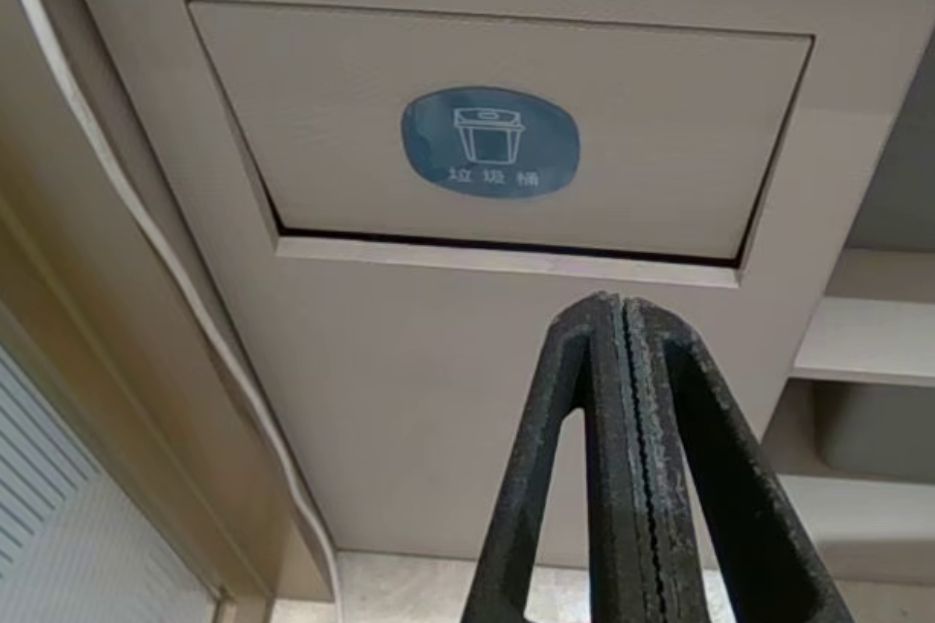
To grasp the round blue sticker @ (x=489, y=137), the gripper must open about 100 millimeters.
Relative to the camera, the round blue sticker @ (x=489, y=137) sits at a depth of 560 millimeters.
